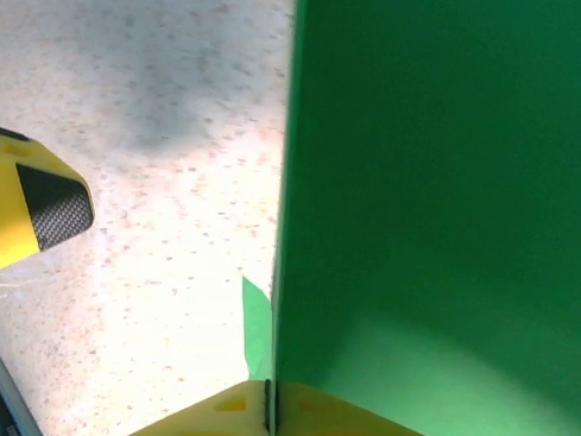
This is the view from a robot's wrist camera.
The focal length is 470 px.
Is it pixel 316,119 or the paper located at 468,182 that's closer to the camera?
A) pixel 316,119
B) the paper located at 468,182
B
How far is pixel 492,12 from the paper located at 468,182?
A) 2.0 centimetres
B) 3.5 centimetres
B
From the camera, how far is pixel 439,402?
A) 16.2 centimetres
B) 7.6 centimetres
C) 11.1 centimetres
C
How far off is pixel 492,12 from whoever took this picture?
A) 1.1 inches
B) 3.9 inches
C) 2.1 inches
B
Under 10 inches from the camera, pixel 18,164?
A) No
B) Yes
B
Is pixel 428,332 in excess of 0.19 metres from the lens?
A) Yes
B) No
B
